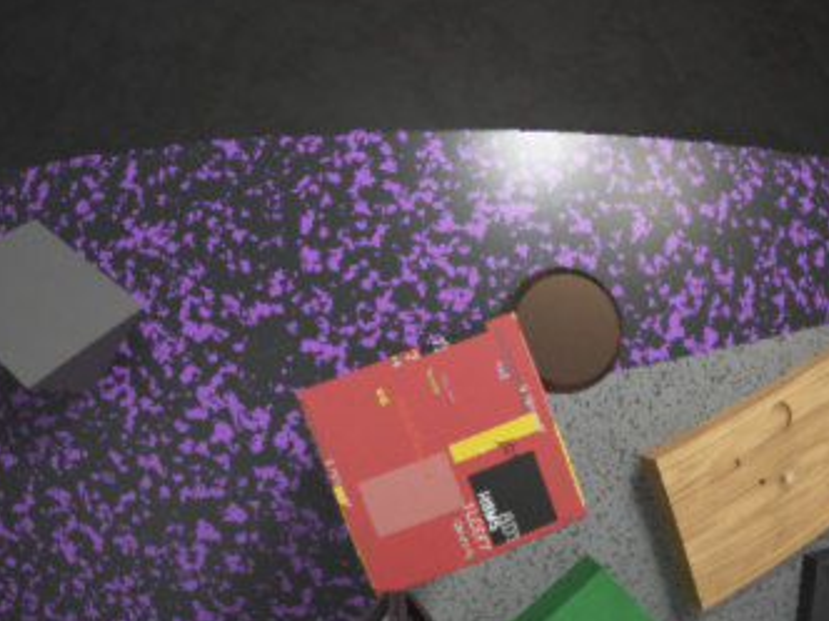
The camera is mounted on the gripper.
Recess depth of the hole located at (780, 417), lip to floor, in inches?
around 0.2 inches

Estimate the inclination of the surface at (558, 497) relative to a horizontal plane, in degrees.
around 0°

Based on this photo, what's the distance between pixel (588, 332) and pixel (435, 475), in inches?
around 3.8 inches

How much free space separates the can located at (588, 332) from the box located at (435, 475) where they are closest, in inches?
around 0.2 inches

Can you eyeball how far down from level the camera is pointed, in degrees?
around 82°

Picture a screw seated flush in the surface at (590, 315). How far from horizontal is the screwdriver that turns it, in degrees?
around 90°

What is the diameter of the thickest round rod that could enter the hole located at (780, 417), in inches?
around 0.8 inches

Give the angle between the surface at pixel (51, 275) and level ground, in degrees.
around 49°

